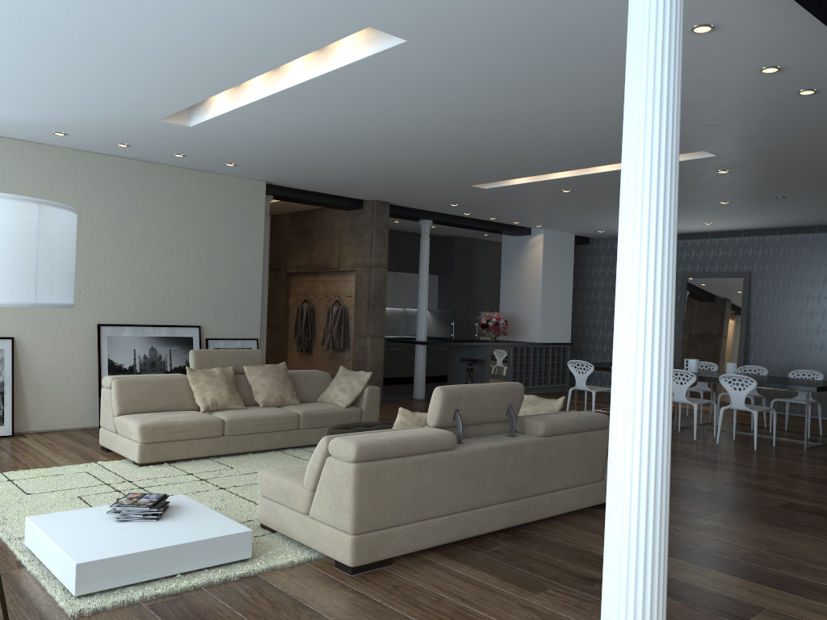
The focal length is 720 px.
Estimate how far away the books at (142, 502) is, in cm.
408.6
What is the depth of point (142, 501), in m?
4.078
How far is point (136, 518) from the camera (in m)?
4.078
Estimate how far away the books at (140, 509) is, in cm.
408.3
